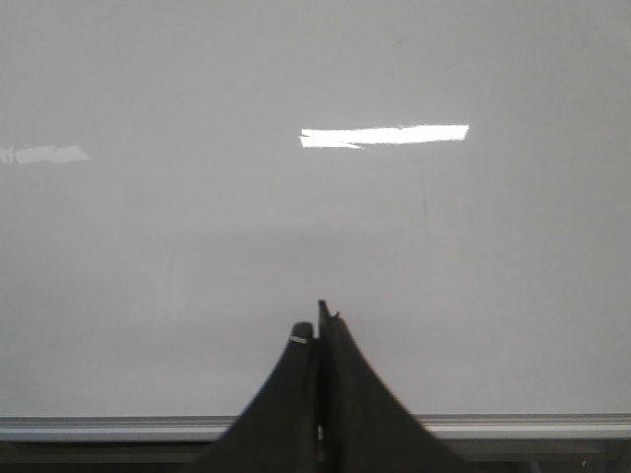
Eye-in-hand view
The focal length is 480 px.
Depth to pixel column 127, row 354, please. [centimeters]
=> Roughly 36.7 cm.
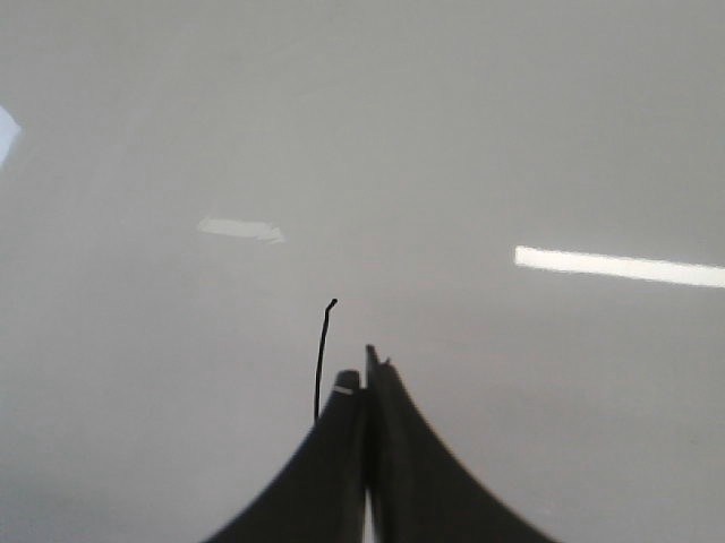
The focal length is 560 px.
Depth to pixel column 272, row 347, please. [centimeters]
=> Roughly 43.1 cm.
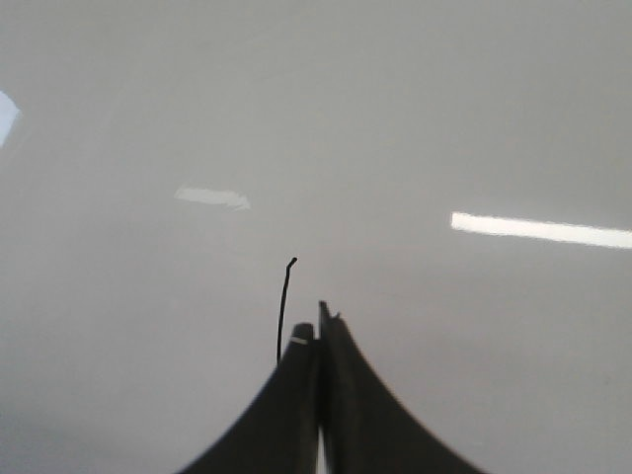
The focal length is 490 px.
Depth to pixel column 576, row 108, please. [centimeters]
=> Roughly 35.4 cm.
